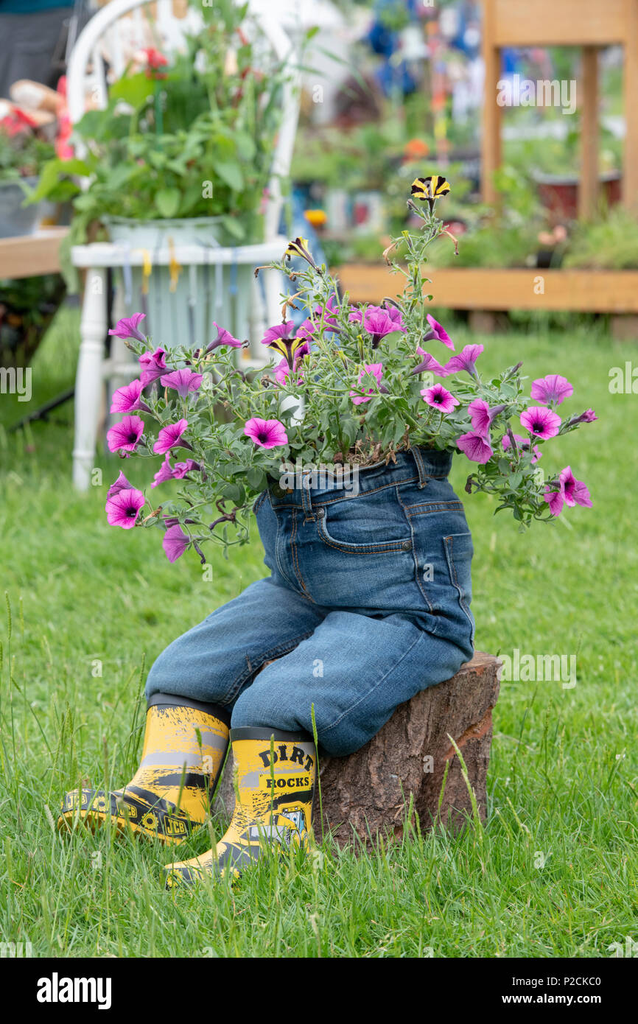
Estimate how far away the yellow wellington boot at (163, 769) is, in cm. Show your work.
Edges: (163, 694), (132, 832)
True size ≈ 18.2 cm
Apparent size = √((163 − 132)² + (832 − 694)²) = 141 px
Focal length ≈ 4010 px
Distance from the camera = focal length × true size / apparent size = 4010 × 18.2 / 141 = 517.6 cm
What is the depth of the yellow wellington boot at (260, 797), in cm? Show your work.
Edges: (261, 727), (187, 883)
True size ≈ 21.5 cm
Apparent size = √((261 − 187)² + (883 − 727)²) = 173 px
Distance from the camera = focal length × true size / apparent size = 4010 × 21.5 / 173 = 498.4 cm
